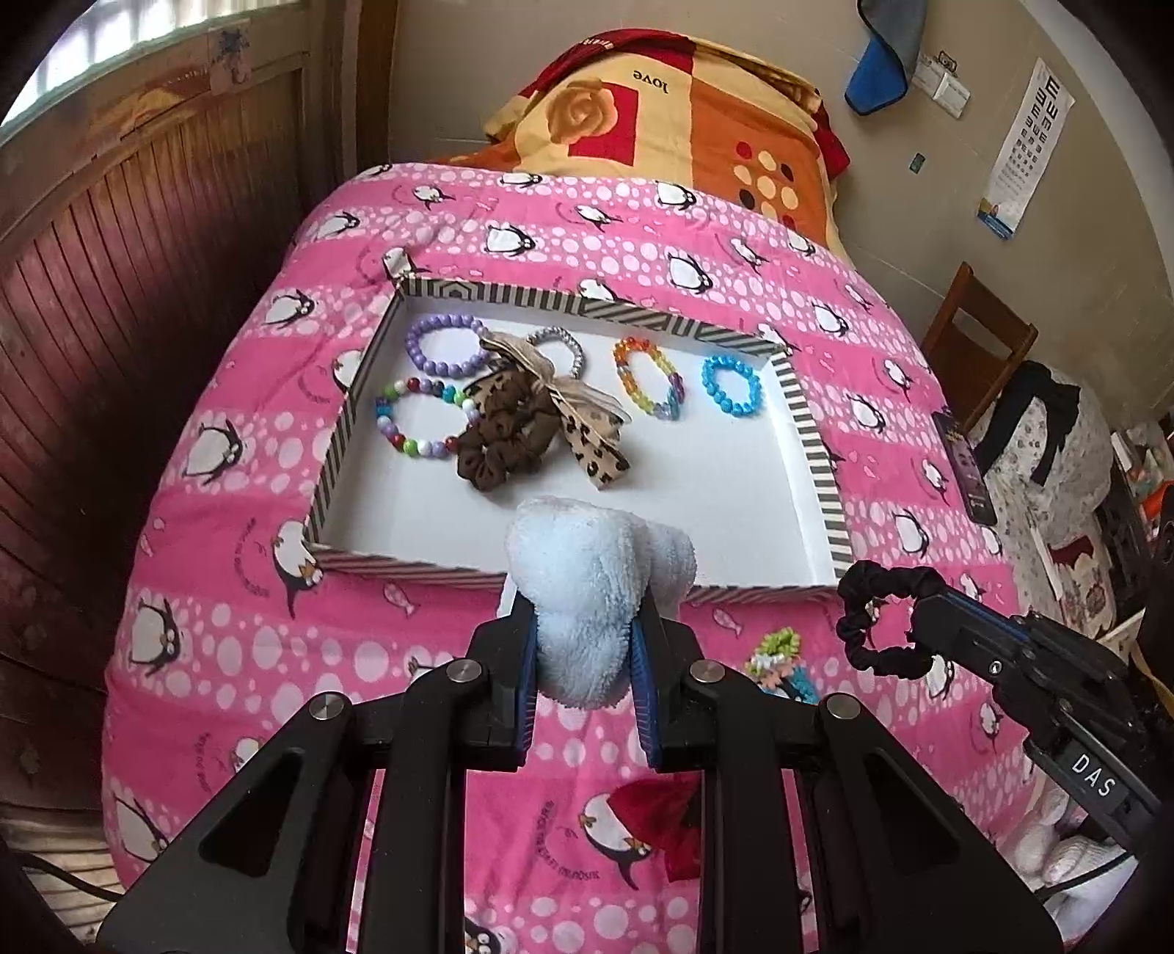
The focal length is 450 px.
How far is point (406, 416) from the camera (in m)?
0.28
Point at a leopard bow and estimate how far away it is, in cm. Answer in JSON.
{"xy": [593, 415], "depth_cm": 27.1}
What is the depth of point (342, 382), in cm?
28.5
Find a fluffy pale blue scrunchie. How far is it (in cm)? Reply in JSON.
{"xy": [585, 564], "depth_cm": 9.3}
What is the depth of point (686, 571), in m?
0.12
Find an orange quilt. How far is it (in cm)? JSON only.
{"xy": [650, 104], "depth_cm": 47.4}
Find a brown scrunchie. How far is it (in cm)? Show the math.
Pixel: (519, 425)
Edges: (481, 417), (541, 455)
Size in pixels = √((541 − 481)² + (455 − 417)²) = 71 px
True size ≈ 4.4 cm
Distance from the camera = focal length × true size / size in pixels = 450 × 4.4 / 71 = 27.9 cm
